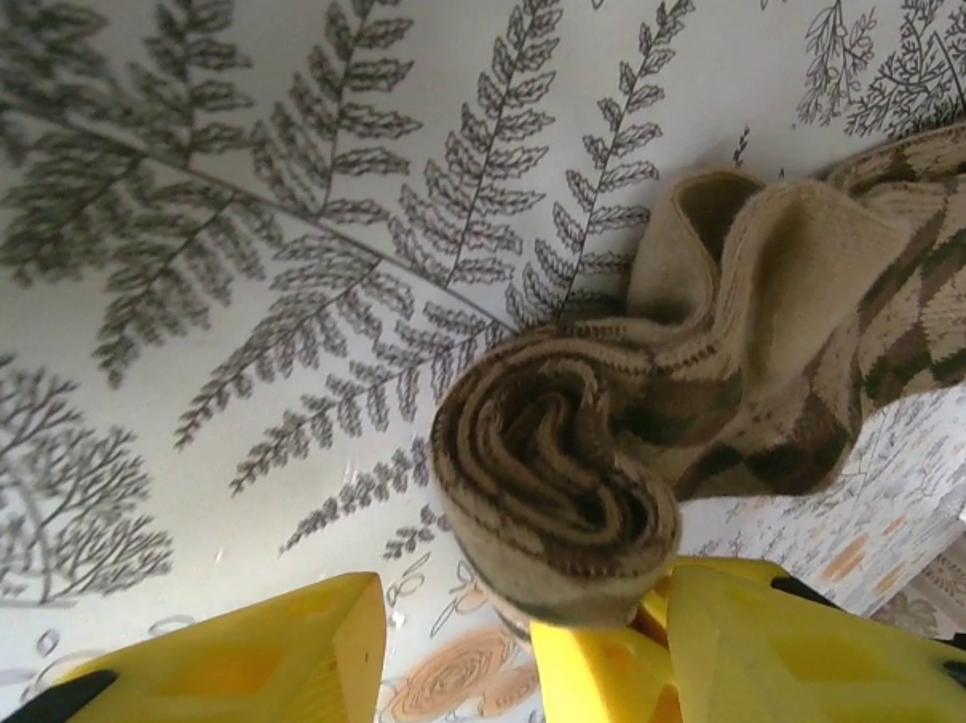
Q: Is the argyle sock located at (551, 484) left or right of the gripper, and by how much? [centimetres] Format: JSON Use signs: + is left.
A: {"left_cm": -0.3}
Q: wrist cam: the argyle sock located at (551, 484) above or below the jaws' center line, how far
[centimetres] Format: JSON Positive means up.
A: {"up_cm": 1.9}
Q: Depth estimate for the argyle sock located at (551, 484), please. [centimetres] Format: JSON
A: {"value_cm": 8.8}
